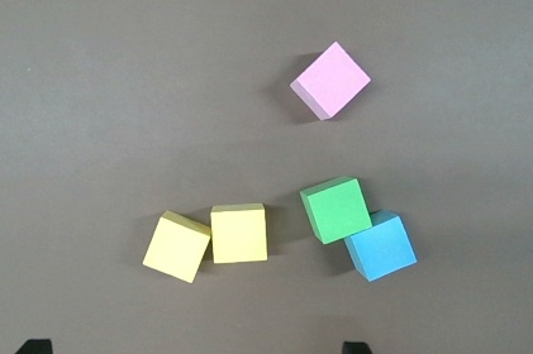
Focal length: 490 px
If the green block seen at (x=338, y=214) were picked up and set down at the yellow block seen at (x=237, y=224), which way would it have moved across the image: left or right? left
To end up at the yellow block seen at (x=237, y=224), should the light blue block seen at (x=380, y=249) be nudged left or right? left
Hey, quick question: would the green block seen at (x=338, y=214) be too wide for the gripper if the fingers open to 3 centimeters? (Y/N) Y.
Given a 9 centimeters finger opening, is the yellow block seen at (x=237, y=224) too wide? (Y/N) N.
